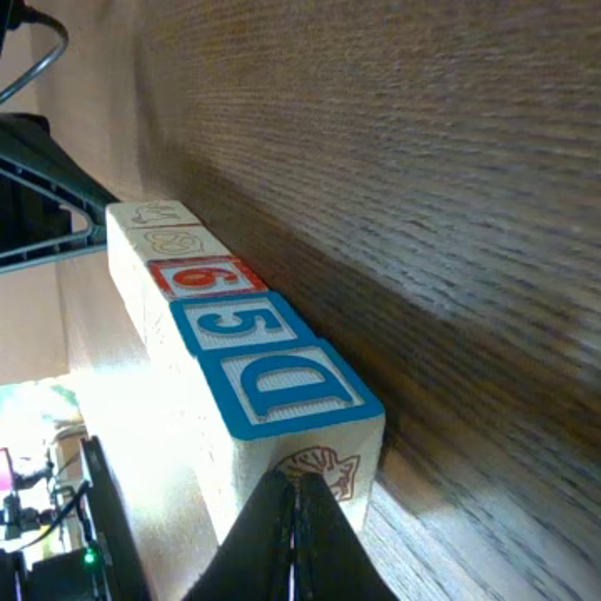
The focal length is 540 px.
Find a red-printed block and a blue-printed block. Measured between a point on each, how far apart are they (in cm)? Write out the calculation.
Red-printed block: at (206, 276), depth ≈ 15.3 cm
Blue-printed block: at (236, 319), depth ≈ 13.1 cm
Gap across the image ≈ 1.6 cm
Depth gap = 15.3 − 13.1 = 2.2 cm
Distance = √(gap across the image² + depth gap²) = √(1.6² + 2.2²) = 2.7 cm
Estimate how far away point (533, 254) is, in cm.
7.5
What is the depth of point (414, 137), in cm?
9.4
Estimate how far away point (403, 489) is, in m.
0.110
